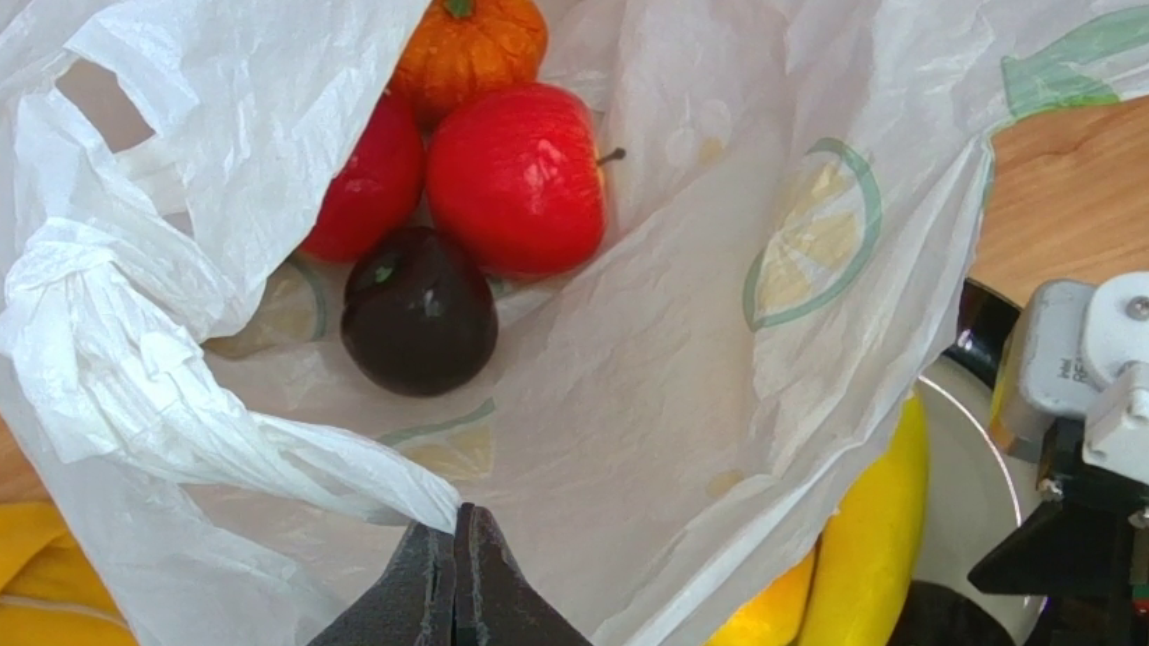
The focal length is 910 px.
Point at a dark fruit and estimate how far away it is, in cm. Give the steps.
Location: (420, 314)
Opposite edges: (361, 259), (477, 374)
Size in the image = √((477 - 361)² + (374 - 259)²) = 163 px
True size ≈ 6.5 cm
Depth = focal length × true size / size in the image = 910 × 6.5 / 163 = 36.3 cm
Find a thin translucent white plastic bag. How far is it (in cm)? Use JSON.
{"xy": [804, 49], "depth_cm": 31.2}
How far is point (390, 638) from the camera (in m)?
0.092
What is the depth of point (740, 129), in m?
0.332
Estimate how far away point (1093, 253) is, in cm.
42.6
